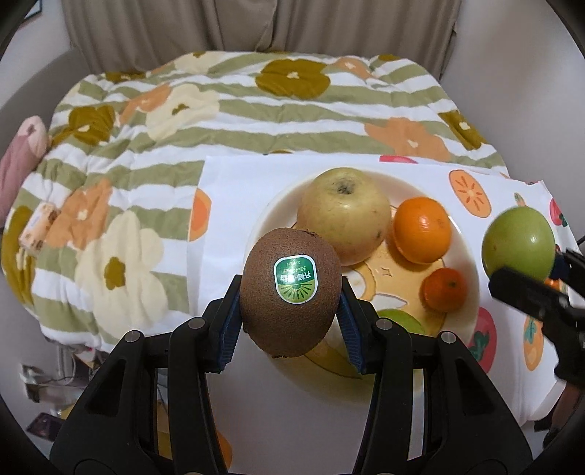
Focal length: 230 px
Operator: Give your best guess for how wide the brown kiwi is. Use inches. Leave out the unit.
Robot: 1.7
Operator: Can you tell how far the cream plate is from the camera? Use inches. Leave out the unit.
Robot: 6.8
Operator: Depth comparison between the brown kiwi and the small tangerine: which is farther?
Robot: small tangerine
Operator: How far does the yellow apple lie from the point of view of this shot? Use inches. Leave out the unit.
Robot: 5.3
